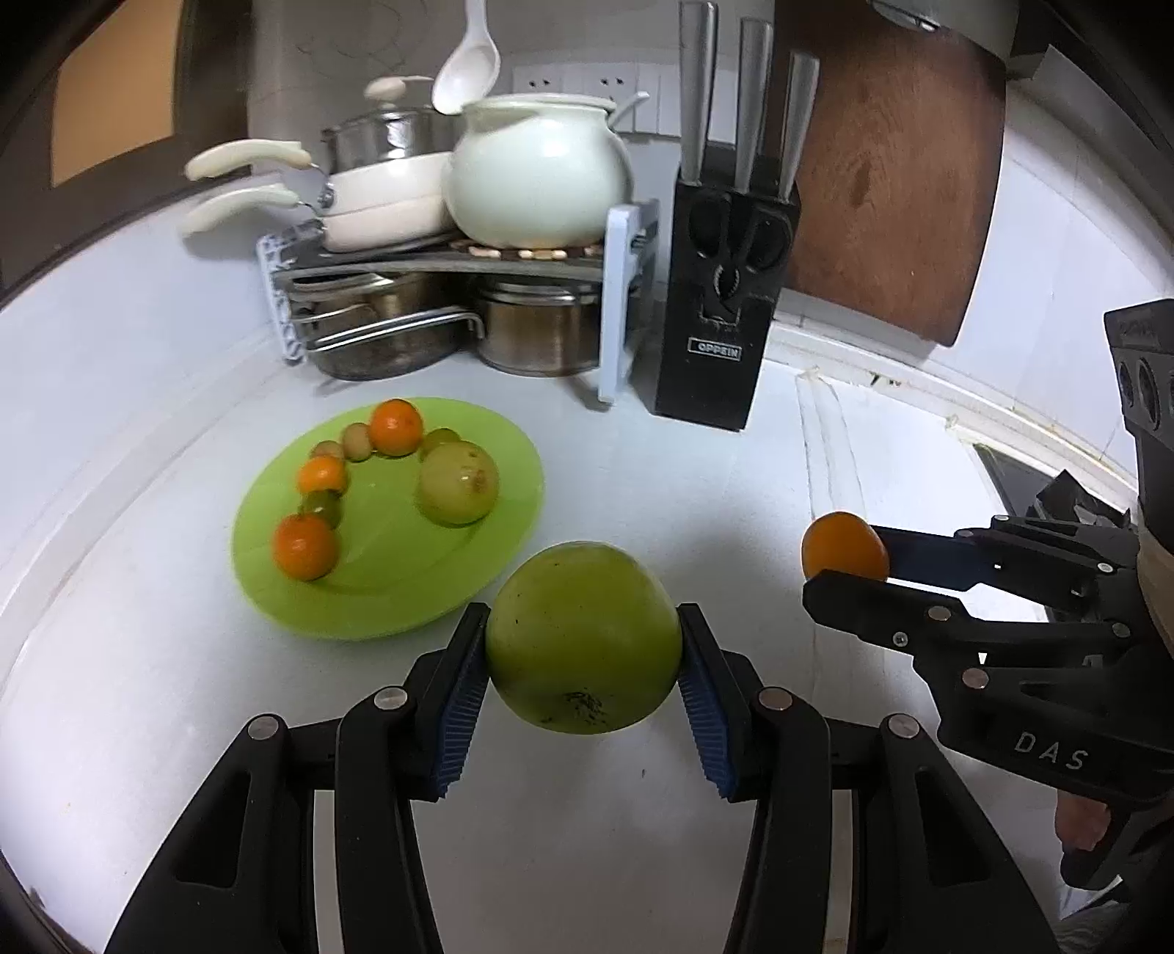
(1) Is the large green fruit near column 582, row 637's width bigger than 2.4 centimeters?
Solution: Yes.
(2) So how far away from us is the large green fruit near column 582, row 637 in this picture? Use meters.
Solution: About 0.090 meters.
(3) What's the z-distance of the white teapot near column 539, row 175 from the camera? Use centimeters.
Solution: About 25.6 centimeters.
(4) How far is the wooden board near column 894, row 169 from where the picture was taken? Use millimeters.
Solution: About 275 millimeters.
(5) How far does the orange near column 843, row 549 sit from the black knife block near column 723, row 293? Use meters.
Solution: About 0.241 meters.
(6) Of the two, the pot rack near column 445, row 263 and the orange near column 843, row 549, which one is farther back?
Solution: The pot rack.
